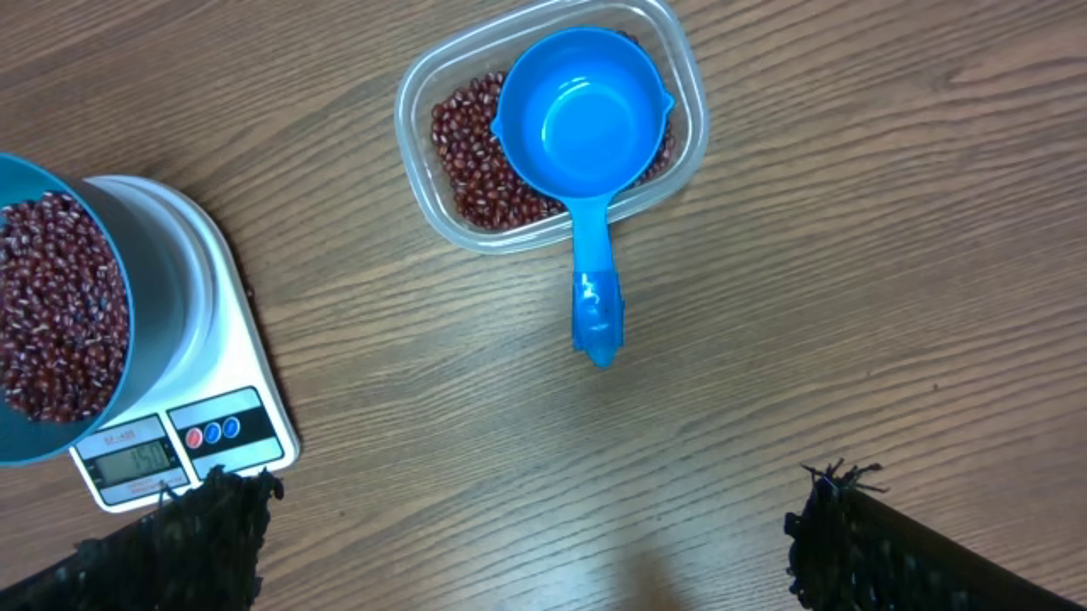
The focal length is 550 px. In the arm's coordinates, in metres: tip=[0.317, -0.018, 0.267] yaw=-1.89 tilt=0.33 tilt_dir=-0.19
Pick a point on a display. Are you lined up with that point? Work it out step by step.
Display: pixel (138, 460)
Spot straight below the gripper: (559, 315)
Offset right in the image: about -0.292 m
Offset up in the image: about -0.106 m
Image right, in the arm's axes = (cos(yaw), sin(yaw)) = (cos(-1.89), sin(-1.89)) = (-0.314, -0.949)
Image up, in the arm's axes = (-sin(yaw), cos(yaw)) = (0.949, -0.314)
Move = offset right * image right + offset up * image up = -0.292 * (-0.314, -0.949) + (-0.106) * (0.949, -0.314) = (-0.009, 0.310) m
Target = tip + move = (0.317, -0.018) + (-0.009, 0.310) = (0.308, 0.292) m
Length of the move = sqrt((-0.009)^2 + 0.310^2) = 0.310 m
Lined up (within 0.02 m)? 0.310 >= 0.02, so no
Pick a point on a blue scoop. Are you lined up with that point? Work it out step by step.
Blue scoop: pixel (586, 102)
Spot straight below the gripper: (559, 315)
Offset right in the image: about 0.015 m
Offset up in the image: about 0.130 m
Image right, in the arm's axes = (cos(yaw), sin(yaw)) = (cos(-1.89), sin(-1.89)) = (-0.314, -0.949)
Image up, in the arm's axes = (-sin(yaw), cos(yaw)) = (0.949, -0.314)
Move = offset right * image right + offset up * image up = 0.015 * (-0.314, -0.949) + 0.130 * (0.949, -0.314) = (0.119, -0.055) m
Target = tip + move = (0.317, -0.018) + (0.119, -0.055) = (0.436, -0.073) m
Length of the move = sqrt(0.119^2 + (-0.055)^2) = 0.131 m
Lined up (within 0.02 m)? 0.131 >= 0.02, so no
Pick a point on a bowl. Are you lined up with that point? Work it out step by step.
Bowl: pixel (31, 440)
Spot straight below the gripper: (559, 315)
Offset right in the image: about -0.298 m
Offset up in the image: about -0.067 m
Image right, in the arm's axes = (cos(yaw), sin(yaw)) = (cos(-1.89), sin(-1.89)) = (-0.314, -0.949)
Image up, in the arm's axes = (-sin(yaw), cos(yaw)) = (0.949, -0.314)
Move = offset right * image right + offset up * image up = -0.298 * (-0.314, -0.949) + (-0.067) * (0.949, -0.314) = (0.030, 0.304) m
Target = tip + move = (0.317, -0.018) + (0.030, 0.304) = (0.347, 0.286) m
Length of the move = sqrt(0.030^2 + 0.304^2) = 0.305 m
Lined up (within 0.02 m)? 0.305 >= 0.02, so no
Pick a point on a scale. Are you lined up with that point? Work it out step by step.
Scale: pixel (209, 421)
Spot straight below the gripper: (559, 315)
Offset right in the image: about -0.236 m
Offset up in the image: about -0.075 m
Image right, in the arm's axes = (cos(yaw), sin(yaw)) = (cos(-1.89), sin(-1.89)) = (-0.314, -0.949)
Image up, in the arm's axes = (-sin(yaw), cos(yaw)) = (0.949, -0.314)
Move = offset right * image right + offset up * image up = -0.236 * (-0.314, -0.949) + (-0.075) * (0.949, -0.314) = (0.003, 0.248) m
Target = tip + move = (0.317, -0.018) + (0.003, 0.248) = (0.320, 0.230) m
Length of the move = sqrt(0.003^2 + 0.248^2) = 0.248 m
Lined up (within 0.02 m)? 0.248 >= 0.02, so no
